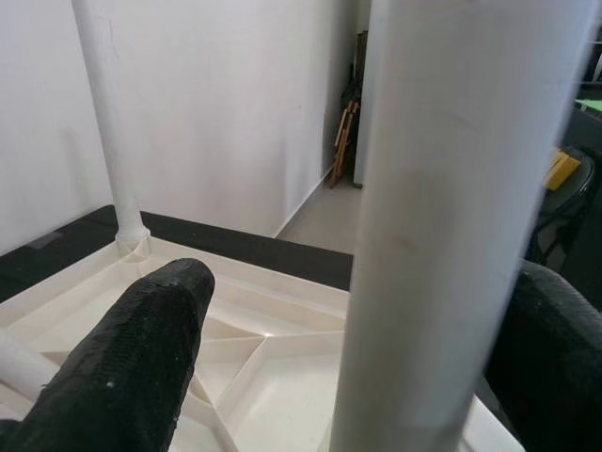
Operator: Camera-to-pixel (399, 311) range?
Robot: Around 0.067 m.
Operator: what depth is pixel (530, 333) at
Robot: I'd estimate 0.069 m.
Operator: Let me know the depth of pixel (435, 231).
Robot: About 0.060 m.
Operator: Please give distance of pixel (399, 311) from pixel (360, 326).
Robot: It's about 0.010 m.
